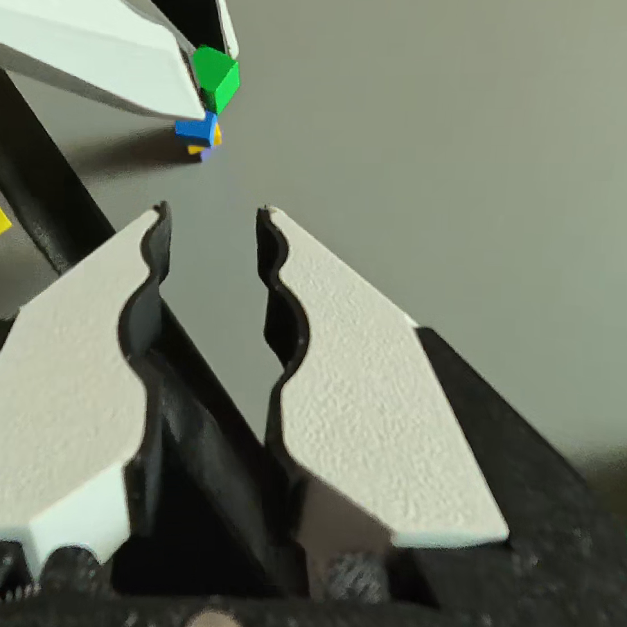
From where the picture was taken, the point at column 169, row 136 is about 17.3 cm away.
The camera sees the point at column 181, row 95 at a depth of 11.3 cm.
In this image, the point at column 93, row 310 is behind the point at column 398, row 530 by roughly 2.3 cm.
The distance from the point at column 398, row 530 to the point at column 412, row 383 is 2.4 cm.
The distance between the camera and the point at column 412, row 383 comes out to 8.8 cm.
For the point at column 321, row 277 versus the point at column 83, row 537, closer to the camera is the point at column 83, row 537.
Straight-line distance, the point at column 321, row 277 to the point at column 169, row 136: 9.6 cm.
